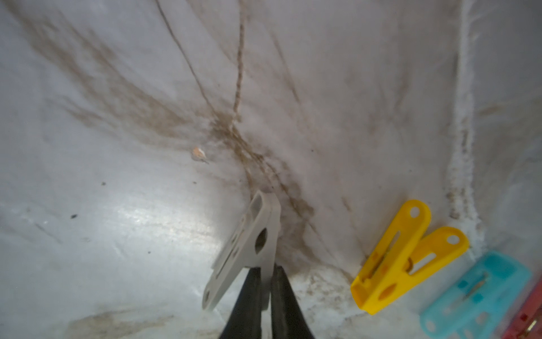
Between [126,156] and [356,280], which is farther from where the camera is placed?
[356,280]

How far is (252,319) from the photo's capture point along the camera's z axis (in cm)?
6.5

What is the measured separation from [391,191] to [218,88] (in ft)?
0.28

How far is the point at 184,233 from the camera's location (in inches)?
3.45

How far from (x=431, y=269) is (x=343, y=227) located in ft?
0.14

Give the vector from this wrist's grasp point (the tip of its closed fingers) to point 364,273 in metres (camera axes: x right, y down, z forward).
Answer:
(0.049, -0.001, 0.001)

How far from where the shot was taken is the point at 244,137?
0.246 feet

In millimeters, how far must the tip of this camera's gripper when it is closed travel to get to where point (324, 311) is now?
43

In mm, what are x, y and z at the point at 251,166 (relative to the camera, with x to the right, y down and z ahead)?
(-7, -1, 79)

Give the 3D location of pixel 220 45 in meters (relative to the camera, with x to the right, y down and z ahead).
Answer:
(-0.016, -0.039, 0.065)

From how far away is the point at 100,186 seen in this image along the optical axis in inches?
3.10

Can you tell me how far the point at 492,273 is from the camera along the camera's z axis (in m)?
0.10

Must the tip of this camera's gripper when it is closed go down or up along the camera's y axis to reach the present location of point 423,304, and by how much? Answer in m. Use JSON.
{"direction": "down", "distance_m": 0.023}

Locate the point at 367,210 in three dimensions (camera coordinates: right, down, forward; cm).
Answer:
(4.7, 1.8, 8.9)

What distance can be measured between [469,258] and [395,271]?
0.05 metres

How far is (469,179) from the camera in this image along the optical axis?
3.38 inches

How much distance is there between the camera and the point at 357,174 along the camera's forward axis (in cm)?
8.2

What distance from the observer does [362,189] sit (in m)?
0.09

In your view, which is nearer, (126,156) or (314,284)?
(126,156)

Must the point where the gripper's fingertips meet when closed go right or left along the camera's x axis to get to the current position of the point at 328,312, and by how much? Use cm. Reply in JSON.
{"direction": "right", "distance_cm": 3.5}

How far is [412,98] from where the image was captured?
7.3cm

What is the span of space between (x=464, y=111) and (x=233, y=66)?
0.09 metres

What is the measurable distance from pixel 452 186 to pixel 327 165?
60mm

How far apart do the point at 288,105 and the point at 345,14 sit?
0.107ft

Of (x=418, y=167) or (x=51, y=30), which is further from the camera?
(x=418, y=167)
